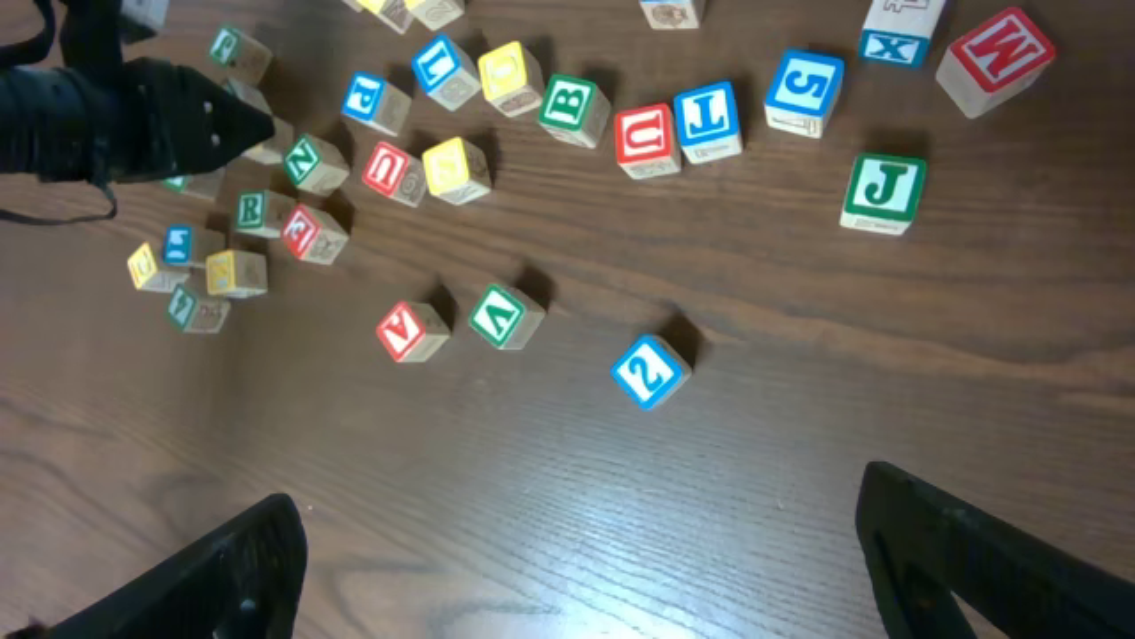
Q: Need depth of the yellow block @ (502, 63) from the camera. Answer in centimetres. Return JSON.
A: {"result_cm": 35.1}
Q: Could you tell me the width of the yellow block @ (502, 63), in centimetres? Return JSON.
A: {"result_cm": 2.8}
